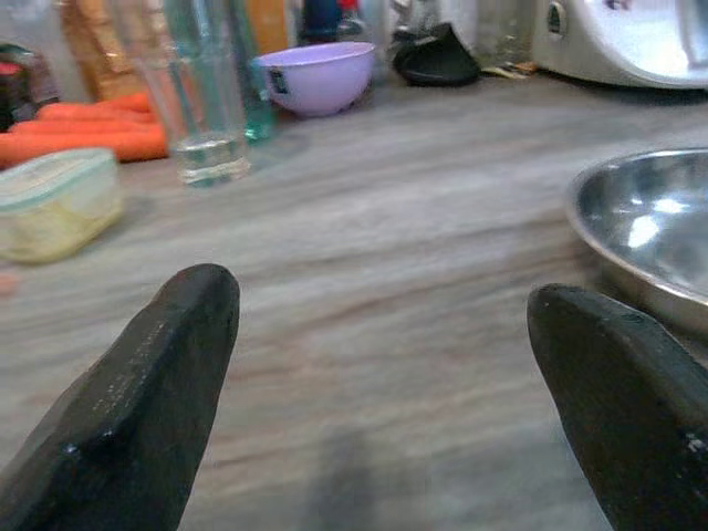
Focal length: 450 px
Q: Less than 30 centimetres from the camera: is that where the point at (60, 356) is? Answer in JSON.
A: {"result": true}
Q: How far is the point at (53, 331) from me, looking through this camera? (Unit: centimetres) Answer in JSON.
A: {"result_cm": 21.9}
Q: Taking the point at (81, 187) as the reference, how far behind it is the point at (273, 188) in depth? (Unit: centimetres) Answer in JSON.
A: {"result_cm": 6.8}
